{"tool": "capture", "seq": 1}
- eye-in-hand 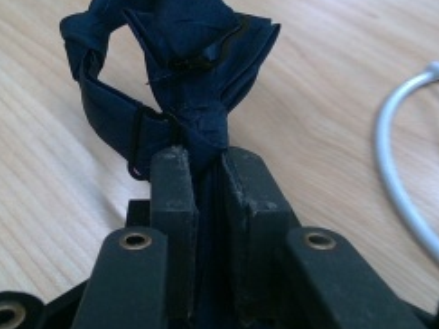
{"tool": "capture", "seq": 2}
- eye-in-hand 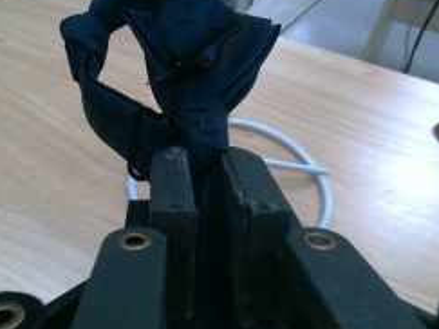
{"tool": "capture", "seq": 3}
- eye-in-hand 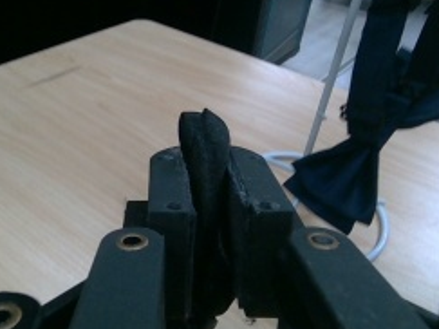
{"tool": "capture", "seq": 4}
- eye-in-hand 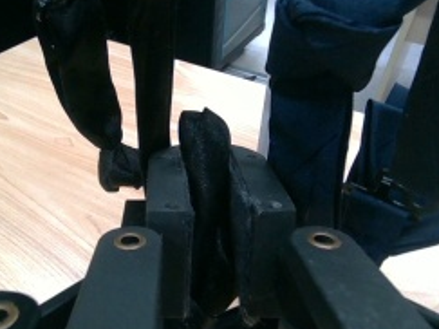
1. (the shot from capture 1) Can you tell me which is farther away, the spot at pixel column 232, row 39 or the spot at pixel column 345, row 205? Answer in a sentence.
As for the spot at pixel column 232, row 39 and the spot at pixel column 345, row 205, the farther away is the spot at pixel column 345, row 205.
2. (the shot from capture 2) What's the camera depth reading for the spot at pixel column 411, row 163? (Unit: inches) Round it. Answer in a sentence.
In camera coordinates, the spot at pixel column 411, row 163 has a depth of 12 inches.
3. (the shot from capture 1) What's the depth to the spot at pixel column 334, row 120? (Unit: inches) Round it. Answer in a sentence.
The camera sees the spot at pixel column 334, row 120 at a depth of 7 inches.
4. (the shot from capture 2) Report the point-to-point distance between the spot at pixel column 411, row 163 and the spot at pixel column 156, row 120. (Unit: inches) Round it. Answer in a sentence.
Measured point to point, the spot at pixel column 411, row 163 and the spot at pixel column 156, row 120 are 10 inches apart.
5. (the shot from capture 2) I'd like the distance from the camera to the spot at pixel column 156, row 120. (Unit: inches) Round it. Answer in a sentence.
The spot at pixel column 156, row 120 sits 4 inches from the camera.
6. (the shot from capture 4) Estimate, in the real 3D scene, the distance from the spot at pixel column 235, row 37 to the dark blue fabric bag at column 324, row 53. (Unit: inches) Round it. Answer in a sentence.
The dark blue fabric bag at column 324, row 53 lies at a distance from the spot at pixel column 235, row 37 of about 70 inches.
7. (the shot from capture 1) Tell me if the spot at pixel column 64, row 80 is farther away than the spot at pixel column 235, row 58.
yes
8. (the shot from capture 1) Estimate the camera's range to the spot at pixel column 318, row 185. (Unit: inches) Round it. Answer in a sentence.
The spot at pixel column 318, row 185 lies at roughly 6 inches from the camera.
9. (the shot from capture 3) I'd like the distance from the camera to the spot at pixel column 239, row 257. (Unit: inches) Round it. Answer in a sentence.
In camera coordinates, the spot at pixel column 239, row 257 has a depth of 3 inches.
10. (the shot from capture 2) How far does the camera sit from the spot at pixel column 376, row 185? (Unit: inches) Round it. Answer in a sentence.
Relative to the camera, the spot at pixel column 376, row 185 sits at a depth of 12 inches.
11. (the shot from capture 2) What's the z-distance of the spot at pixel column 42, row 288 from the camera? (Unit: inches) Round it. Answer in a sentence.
From the lens, the spot at pixel column 42, row 288 is about 8 inches away.
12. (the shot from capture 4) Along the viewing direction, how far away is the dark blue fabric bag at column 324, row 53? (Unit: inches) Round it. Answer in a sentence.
The distance between the lens and the dark blue fabric bag at column 324, row 53 is 3 inches.
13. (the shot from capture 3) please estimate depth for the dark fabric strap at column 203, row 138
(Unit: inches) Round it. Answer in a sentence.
Looking through the camera, the dark fabric strap at column 203, row 138 is about 4 inches away.
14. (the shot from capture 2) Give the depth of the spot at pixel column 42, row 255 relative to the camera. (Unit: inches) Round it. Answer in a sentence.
Looking through the camera, the spot at pixel column 42, row 255 is about 8 inches away.
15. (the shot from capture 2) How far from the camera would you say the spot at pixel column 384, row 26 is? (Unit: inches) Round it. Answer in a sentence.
The camera is separated from the spot at pixel column 384, row 26 by 55 inches.
